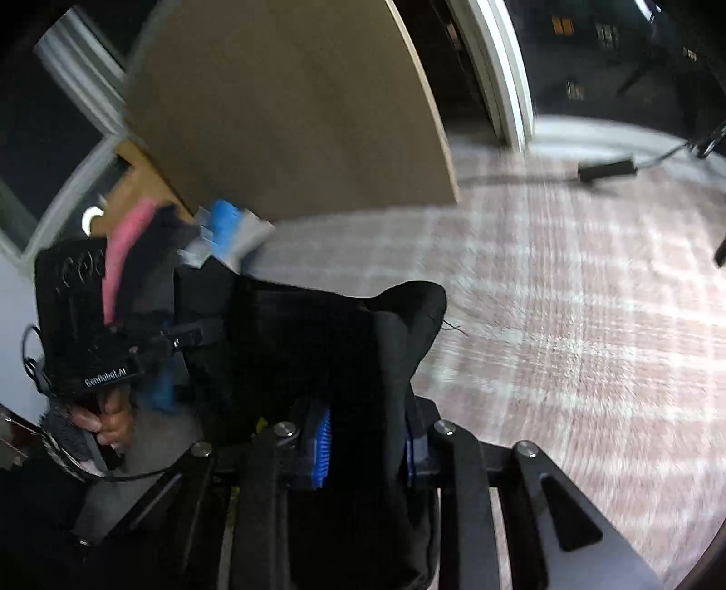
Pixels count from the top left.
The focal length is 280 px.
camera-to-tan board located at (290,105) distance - 0.252 m
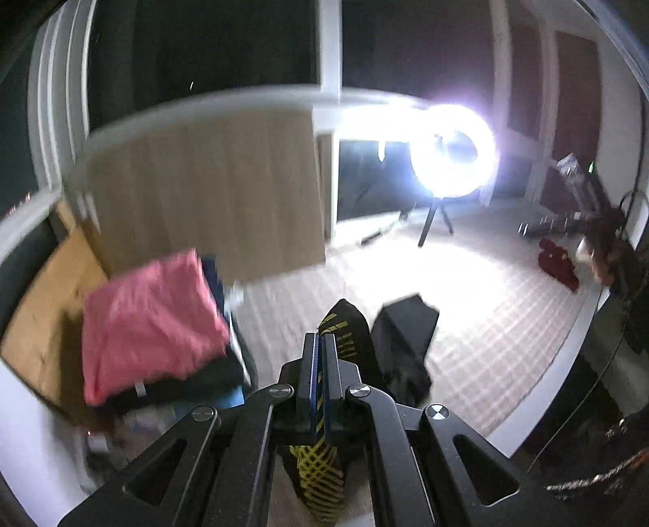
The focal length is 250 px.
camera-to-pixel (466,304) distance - 0.549 m
